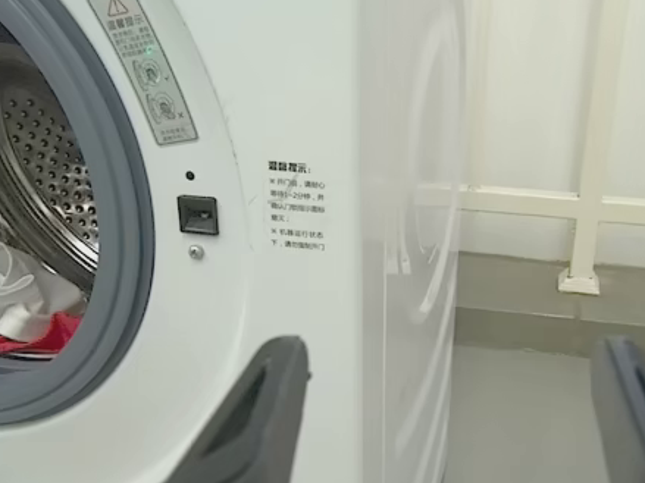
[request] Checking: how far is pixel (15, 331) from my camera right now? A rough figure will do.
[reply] 57 cm
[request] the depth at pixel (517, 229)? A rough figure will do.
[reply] 136 cm
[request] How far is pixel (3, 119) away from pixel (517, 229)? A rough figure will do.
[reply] 88 cm
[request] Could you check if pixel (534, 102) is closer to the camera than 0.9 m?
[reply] no
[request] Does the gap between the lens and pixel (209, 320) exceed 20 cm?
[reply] yes
